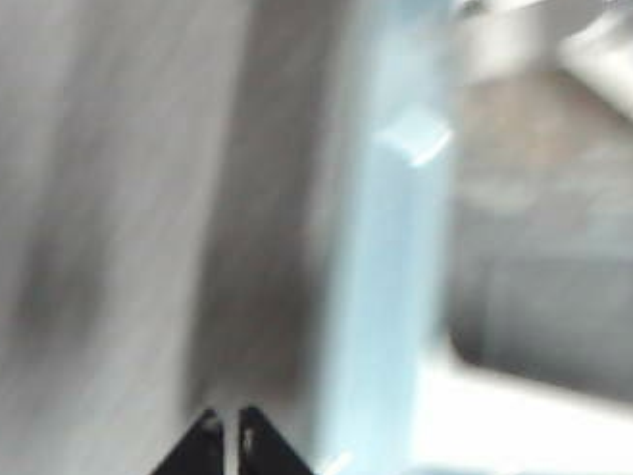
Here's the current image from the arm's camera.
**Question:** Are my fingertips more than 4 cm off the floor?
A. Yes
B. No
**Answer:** A. Yes

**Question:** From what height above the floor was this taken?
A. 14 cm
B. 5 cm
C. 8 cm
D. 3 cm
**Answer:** A. 14 cm

